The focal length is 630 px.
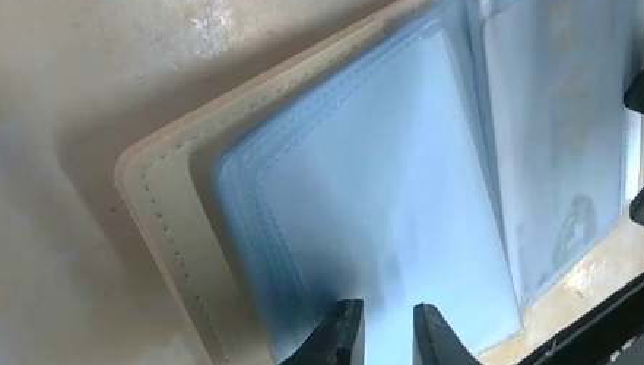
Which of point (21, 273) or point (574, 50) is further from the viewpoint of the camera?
point (574, 50)

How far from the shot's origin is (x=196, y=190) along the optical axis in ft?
0.395

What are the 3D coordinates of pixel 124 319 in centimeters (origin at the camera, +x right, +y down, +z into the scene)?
(-3.8, 2.7, 12.5)

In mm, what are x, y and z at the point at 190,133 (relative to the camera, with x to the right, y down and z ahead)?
(-23, -8, 116)

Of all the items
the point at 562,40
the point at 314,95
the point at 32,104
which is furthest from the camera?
the point at 562,40

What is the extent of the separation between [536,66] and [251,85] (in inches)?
2.98

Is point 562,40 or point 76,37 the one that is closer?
point 76,37

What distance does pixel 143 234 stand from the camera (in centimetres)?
11.8

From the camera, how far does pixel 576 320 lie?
0.238 metres

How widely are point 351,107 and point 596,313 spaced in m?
0.169

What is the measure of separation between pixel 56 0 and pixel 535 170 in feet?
0.394

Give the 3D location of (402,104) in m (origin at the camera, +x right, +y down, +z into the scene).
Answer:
(0.018, -0.017, 0.138)

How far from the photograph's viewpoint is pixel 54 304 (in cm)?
11.6

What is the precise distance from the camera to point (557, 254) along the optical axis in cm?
18.5

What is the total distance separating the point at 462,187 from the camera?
0.507 ft

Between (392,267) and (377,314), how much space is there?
13mm

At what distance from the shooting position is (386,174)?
0.463ft

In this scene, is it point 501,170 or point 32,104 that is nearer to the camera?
point 32,104

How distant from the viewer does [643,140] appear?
20.0 cm

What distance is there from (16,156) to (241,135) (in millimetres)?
38

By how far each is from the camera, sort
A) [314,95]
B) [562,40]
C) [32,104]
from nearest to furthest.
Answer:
1. [32,104]
2. [314,95]
3. [562,40]

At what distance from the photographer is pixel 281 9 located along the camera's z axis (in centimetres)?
12.1

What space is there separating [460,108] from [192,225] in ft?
0.221
